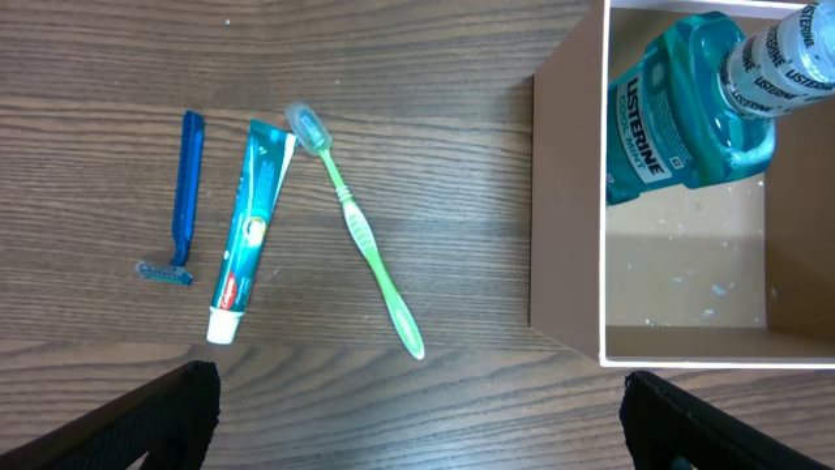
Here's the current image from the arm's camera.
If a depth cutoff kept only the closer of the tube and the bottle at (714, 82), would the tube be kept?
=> no
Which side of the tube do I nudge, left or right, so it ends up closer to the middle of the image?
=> left
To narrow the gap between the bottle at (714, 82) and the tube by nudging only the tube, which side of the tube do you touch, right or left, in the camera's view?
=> left
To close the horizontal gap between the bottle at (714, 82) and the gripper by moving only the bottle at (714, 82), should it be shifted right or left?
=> left
